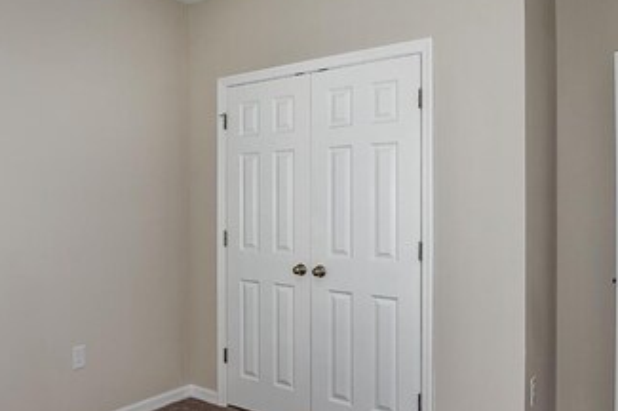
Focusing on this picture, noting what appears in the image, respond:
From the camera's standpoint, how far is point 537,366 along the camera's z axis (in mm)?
3049

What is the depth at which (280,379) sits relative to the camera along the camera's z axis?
3.51 meters

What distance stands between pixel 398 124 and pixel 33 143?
185cm

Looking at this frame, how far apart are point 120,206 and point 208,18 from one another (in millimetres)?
1364

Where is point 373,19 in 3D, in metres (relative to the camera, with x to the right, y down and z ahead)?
(0.31, -0.94, 3.20)

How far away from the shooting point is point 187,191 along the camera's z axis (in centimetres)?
387

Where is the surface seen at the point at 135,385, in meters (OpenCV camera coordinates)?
(-1.05, 1.10, 3.46)

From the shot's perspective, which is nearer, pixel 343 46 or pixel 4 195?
pixel 4 195

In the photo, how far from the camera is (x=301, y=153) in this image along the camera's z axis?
342cm

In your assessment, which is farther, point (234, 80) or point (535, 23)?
point (234, 80)

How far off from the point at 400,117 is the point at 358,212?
1.72 ft

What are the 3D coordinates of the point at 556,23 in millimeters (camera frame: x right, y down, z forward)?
(1238, -934, 3434)

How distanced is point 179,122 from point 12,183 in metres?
1.32

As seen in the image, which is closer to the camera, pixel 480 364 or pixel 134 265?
pixel 480 364

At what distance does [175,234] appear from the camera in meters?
3.77

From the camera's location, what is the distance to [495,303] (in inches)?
114

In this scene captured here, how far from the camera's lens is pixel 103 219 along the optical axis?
3.26m

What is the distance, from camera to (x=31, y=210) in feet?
9.34

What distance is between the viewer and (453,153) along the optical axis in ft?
9.82

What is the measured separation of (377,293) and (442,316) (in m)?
0.34

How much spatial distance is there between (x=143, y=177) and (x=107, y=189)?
0.98 feet
